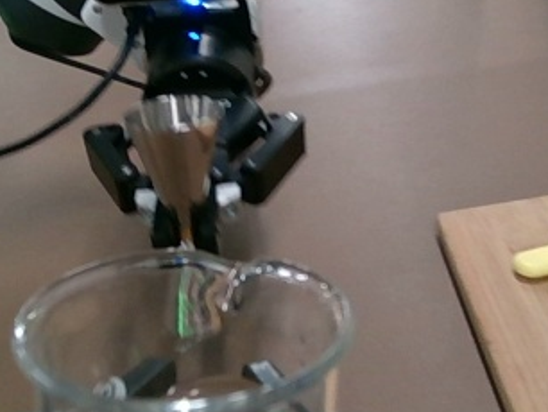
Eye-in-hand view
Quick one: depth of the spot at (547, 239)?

~44.0 cm

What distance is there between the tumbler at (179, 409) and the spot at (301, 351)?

~4.3 cm

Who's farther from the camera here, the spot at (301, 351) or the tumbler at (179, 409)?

the spot at (301, 351)

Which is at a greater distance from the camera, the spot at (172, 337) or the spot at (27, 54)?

the spot at (27, 54)

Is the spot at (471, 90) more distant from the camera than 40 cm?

yes

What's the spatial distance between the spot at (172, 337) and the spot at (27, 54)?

~100.7 cm

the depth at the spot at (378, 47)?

~81.9 cm

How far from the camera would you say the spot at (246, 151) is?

~38.1 cm

